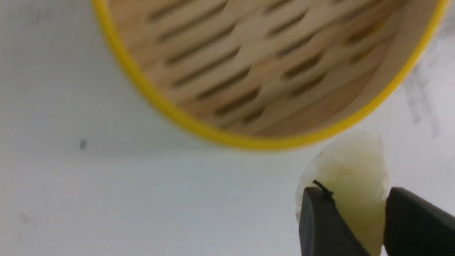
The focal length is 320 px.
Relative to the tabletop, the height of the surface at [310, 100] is 2.2 centimeters.
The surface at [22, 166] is 0.0 centimeters above the tabletop.
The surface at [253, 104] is 2.0 centimeters above the tabletop.
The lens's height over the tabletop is 24.2 centimeters.
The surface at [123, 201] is 0.0 centimeters above the tabletop.
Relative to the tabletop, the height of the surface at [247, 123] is 2.0 centimeters.
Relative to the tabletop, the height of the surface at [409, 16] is 3.9 centimeters.
